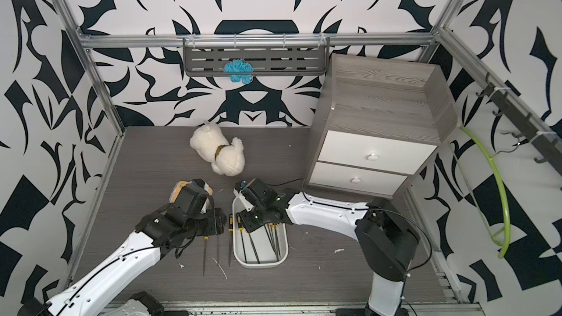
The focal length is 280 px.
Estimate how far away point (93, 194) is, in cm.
106.9
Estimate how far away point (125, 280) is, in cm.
47.2
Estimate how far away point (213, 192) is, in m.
0.99
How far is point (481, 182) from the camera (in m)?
0.78
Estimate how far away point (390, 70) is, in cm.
88.6
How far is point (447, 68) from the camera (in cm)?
87.0
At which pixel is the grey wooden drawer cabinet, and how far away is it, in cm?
(376, 120), 81.1 cm
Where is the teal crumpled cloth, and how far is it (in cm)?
(240, 65), 92.0 cm
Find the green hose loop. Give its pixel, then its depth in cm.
(508, 217), 65.0 cm
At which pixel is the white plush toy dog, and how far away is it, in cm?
(227, 158), 101.7 cm
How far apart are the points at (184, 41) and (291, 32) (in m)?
0.36
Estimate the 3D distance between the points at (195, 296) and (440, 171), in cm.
89.0
